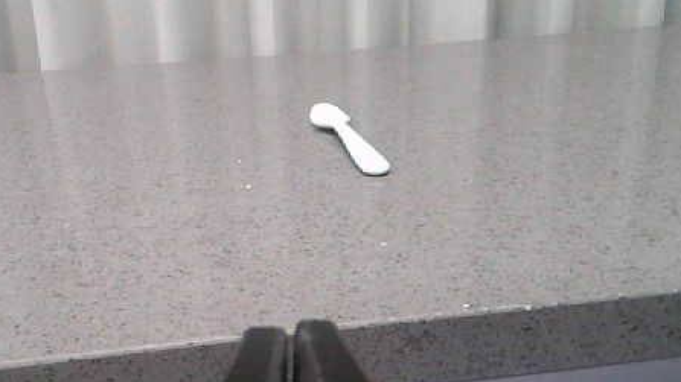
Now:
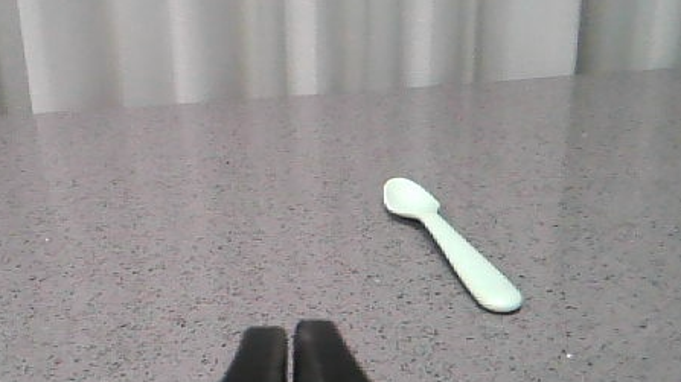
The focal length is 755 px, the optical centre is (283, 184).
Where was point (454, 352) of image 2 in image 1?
[338, 194]
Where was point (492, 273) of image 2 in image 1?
[376, 155]
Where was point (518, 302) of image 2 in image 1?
[387, 169]
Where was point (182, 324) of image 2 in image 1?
[160, 186]
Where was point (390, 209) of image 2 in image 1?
[314, 123]
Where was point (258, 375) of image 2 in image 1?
on the gripper
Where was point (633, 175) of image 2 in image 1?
[499, 103]
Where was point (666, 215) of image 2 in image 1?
[511, 124]
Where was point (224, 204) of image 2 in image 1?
[193, 124]
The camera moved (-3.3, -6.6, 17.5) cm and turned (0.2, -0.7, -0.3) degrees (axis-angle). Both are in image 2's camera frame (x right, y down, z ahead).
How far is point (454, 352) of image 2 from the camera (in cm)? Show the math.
Match in image 1: (338, 194)
Lens distortion: small
With the camera's turn undone = (338, 194) rotated by (-0.2, 0.7, 0.3) degrees = (347, 197)
Parallax in y = 197 - 352 = -155 px
Pixels from centre = 197 - 184 = 13 px
Depth = (focal length * move down - pixels from centre * move ahead) / parallax = (755 * (-6.6) - 13 * 17.5) / (-155) = (-4983 - 227.5) / (-155) = -5210.5 / (-155) = 33.6 cm
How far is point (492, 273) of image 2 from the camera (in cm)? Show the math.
Match in image 1: (376, 155)
Lens distortion: small
With the camera's turn undone = (376, 155) rotated by (-0.2, 0.7, 0.3) degrees = (386, 158)
Parallax in y = 158 - 273 = -115 px
Pixels from centre = 158 - 184 = -26 px
Depth = (focal length * move down - pixels from centre * move ahead) / parallax = (755 * (-6.6) - (-26) * 17.5) / (-115) = (-4983 - (-455)) / (-115) = -4528 / (-115) = 39.4 cm
